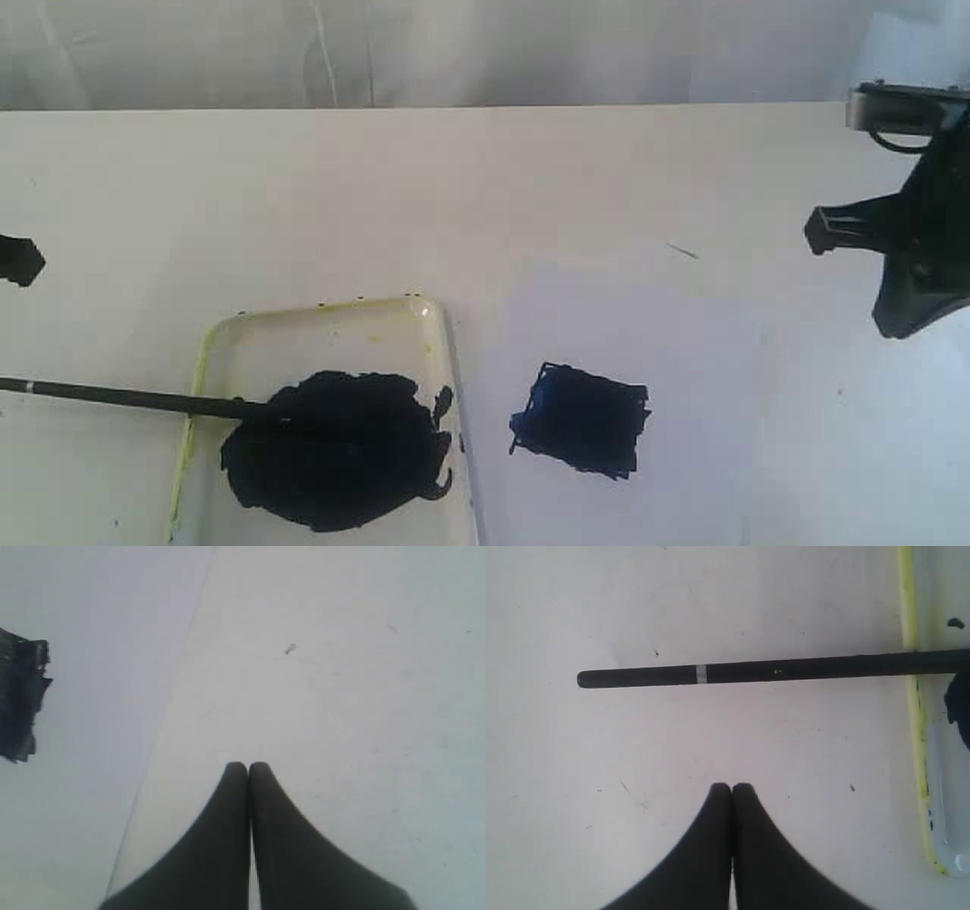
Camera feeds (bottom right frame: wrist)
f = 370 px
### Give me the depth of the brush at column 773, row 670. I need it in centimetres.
18.4 centimetres

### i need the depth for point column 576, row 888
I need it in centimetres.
24.2 centimetres

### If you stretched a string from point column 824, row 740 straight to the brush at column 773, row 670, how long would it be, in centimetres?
6.8 centimetres

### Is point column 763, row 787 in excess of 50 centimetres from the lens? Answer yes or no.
No

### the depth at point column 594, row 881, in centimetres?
24.2 centimetres

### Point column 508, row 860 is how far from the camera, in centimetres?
23.2 centimetres

